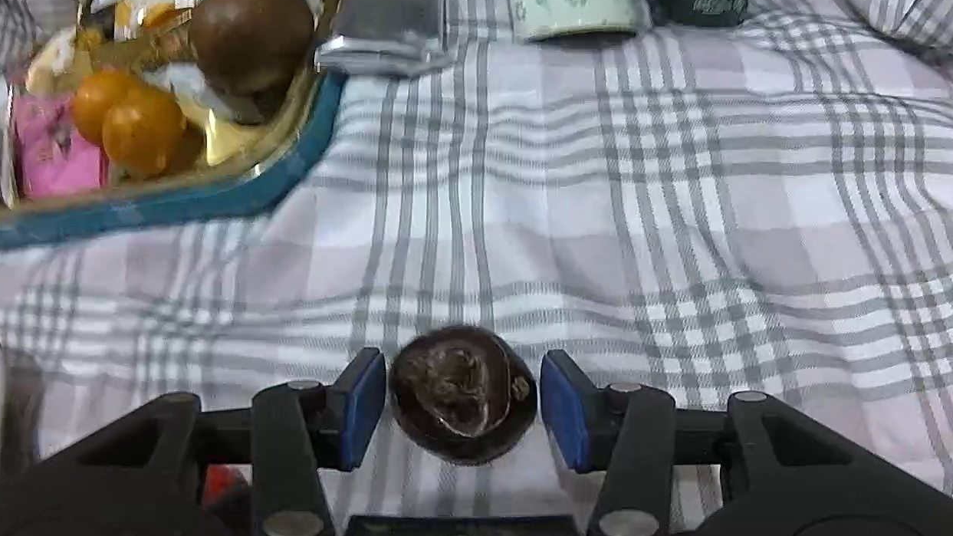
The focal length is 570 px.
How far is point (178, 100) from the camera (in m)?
0.218
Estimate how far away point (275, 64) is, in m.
0.249
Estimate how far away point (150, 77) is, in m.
0.279
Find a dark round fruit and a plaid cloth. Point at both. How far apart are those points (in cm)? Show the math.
Dark round fruit: pixel (462, 406), depth ≈ 13.2 cm
Plaid cloth: pixel (681, 195), depth ≈ 20.8 cm
Gap across the image ≈ 10.0 cm
Depth gap = 20.8 - 13.2 = 7.6 cm
Straight-line distance = sqrt(gap across the image^2 + depth gap^2) = sqrt(10.0^2 + 7.6^2) = 12.6 cm
